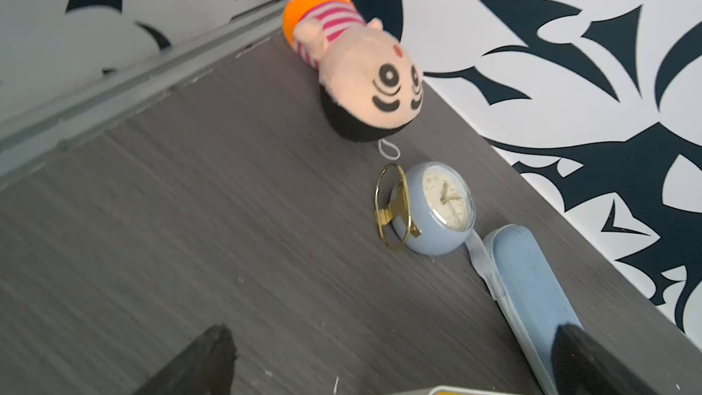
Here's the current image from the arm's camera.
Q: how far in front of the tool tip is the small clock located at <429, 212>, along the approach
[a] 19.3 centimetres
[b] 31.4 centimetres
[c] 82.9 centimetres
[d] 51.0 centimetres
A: [a] 19.3 centimetres
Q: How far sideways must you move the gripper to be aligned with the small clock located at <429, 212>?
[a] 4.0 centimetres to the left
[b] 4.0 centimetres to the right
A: [b] 4.0 centimetres to the right
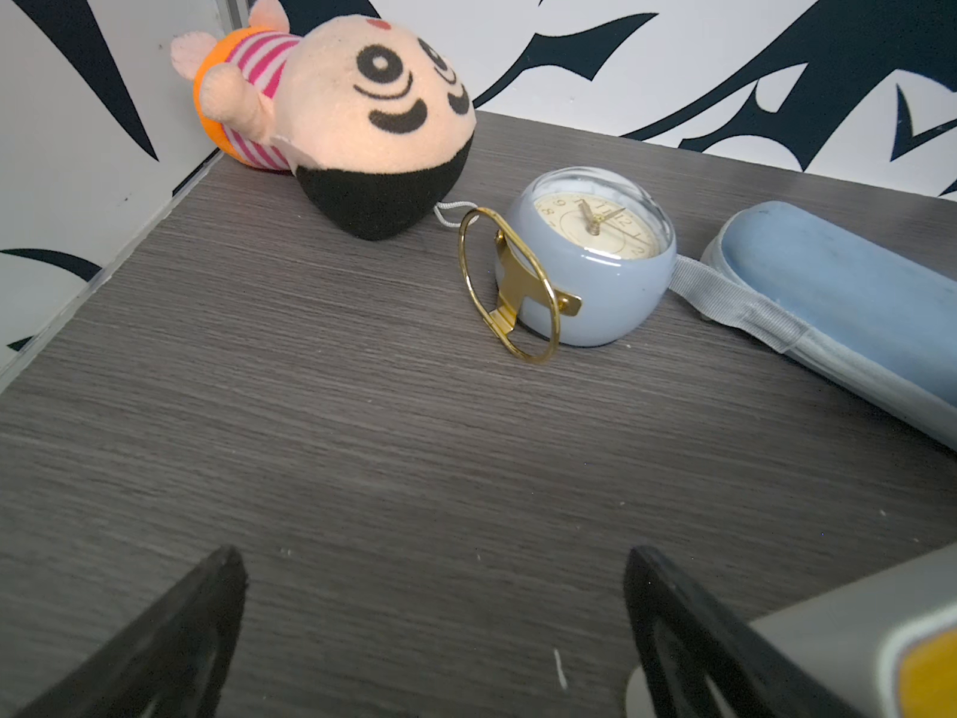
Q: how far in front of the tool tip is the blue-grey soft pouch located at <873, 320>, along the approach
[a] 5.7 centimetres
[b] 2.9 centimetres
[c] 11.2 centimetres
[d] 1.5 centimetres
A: [c] 11.2 centimetres
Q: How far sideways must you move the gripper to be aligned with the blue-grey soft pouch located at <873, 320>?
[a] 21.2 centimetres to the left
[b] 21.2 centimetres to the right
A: [b] 21.2 centimetres to the right
